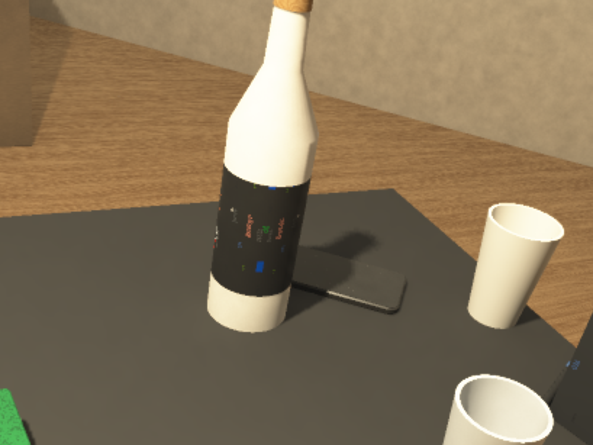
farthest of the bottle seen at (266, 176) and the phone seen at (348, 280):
phone
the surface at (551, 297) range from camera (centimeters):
225
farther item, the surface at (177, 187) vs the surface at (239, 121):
surface at (177, 187)
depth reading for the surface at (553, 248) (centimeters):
75
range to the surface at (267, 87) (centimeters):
63
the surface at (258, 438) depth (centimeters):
60
